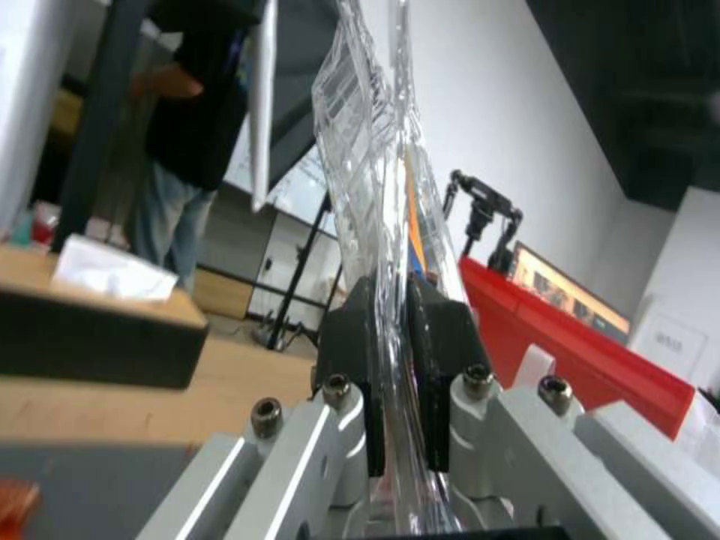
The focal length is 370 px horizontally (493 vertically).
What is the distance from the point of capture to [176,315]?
1.602 ft

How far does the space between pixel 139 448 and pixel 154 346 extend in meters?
0.111

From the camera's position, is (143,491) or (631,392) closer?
(631,392)

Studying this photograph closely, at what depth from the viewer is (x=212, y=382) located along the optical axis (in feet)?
1.836

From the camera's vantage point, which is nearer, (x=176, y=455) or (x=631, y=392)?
(x=631, y=392)

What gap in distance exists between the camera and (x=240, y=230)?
2.453 metres

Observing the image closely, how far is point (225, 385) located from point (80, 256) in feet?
0.772

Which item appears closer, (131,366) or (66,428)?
(66,428)

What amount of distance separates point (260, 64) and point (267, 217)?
188.8 cm

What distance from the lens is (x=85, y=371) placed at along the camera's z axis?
438 mm

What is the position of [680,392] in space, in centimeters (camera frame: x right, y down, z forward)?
(24.2, 6.7, 26.3)

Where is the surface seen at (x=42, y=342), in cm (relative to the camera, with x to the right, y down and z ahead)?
(-34.8, 5.9, 40.0)

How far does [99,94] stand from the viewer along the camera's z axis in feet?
1.850

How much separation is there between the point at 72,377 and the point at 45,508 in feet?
0.514

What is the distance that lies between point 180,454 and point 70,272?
0.210 m

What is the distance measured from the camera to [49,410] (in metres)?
0.386

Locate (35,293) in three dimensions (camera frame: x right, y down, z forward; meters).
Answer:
(-0.341, 0.018, 0.384)

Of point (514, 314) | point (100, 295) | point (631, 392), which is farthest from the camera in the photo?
point (100, 295)

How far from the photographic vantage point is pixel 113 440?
0.391 m

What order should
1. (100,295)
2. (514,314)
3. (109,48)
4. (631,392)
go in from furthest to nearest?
(109,48)
(100,295)
(514,314)
(631,392)

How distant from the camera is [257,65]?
2.293ft

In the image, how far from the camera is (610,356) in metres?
0.294

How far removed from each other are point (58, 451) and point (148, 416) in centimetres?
9.7
